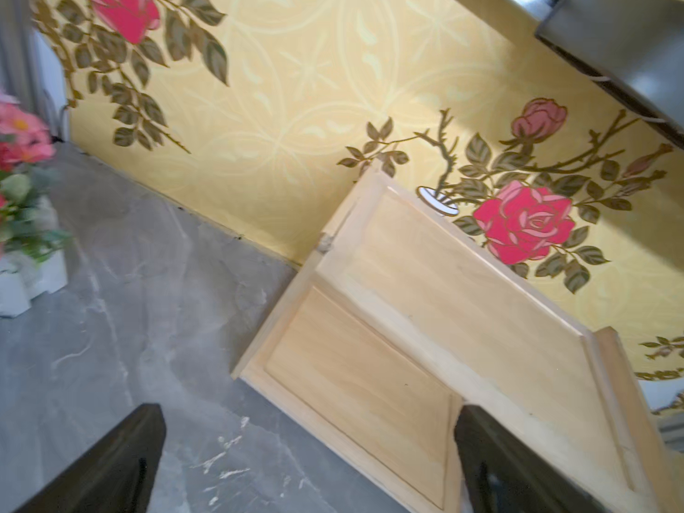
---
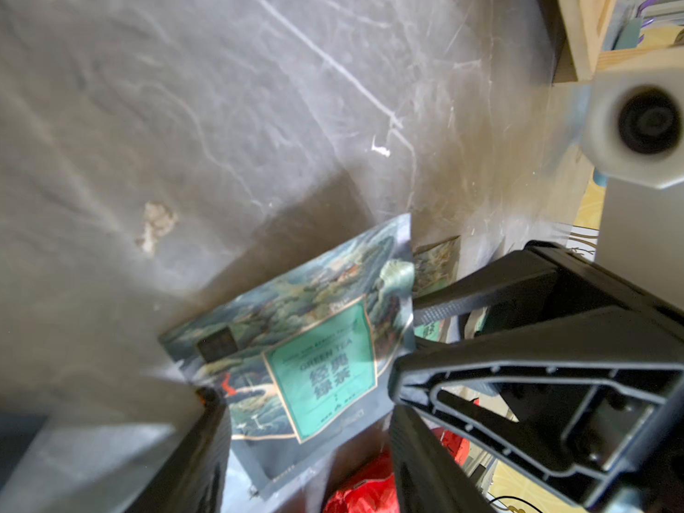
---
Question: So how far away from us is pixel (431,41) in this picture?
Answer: approximately 12.7 cm

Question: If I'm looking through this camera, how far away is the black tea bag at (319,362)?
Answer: approximately 10.9 cm

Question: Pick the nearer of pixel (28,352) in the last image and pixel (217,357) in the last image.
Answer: pixel (28,352) in the last image

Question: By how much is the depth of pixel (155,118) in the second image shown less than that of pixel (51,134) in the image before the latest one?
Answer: 33.9 cm

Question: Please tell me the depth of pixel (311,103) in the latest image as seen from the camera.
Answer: approximately 9.0 cm

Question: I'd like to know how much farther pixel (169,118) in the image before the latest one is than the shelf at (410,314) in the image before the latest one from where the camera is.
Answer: approximately 13.6 cm

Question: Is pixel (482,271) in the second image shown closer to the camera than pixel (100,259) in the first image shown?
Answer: yes

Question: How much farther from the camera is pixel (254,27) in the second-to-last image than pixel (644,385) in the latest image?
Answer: 20.2 cm

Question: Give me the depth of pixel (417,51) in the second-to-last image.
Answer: approximately 31.6 cm

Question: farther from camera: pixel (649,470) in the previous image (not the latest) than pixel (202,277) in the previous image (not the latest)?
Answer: no

